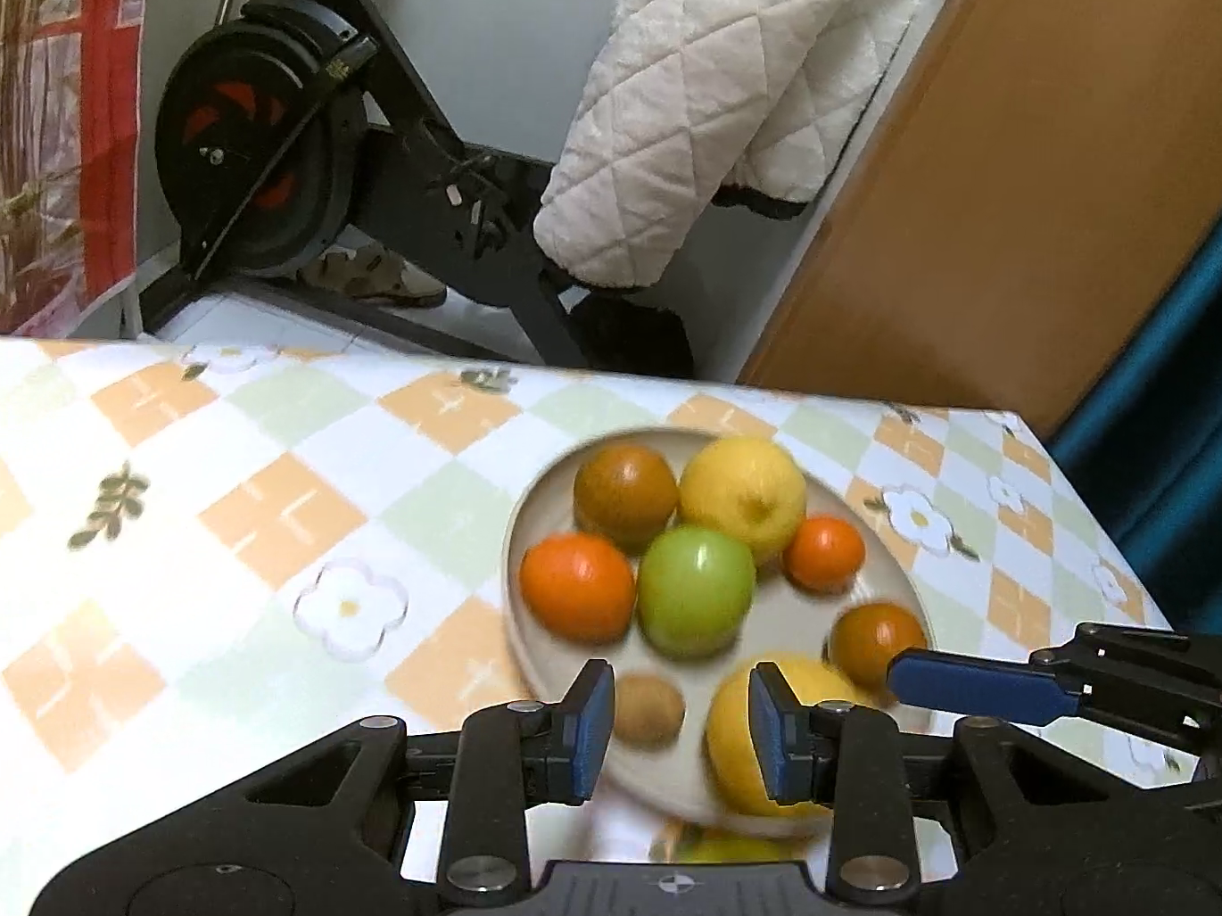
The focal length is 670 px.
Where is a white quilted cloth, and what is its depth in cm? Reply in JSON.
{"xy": [755, 38], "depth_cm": 50.7}
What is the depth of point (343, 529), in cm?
24.7
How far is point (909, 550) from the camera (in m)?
0.375
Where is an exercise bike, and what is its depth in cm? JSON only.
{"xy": [269, 155], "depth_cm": 77.3}
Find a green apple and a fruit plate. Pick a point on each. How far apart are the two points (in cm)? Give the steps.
Green apple: at (695, 574), depth ≈ 24.1 cm
Fruit plate: at (671, 779), depth ≈ 22.3 cm
Gap in the image plane ≈ 7.2 cm
Depth gap = 24.1 - 22.3 = 1.8 cm
Straight-line distance = √(gap in the image plane² + depth gap²) = √(7.2² + 1.8²) = 7.4 cm
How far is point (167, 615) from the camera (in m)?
0.190
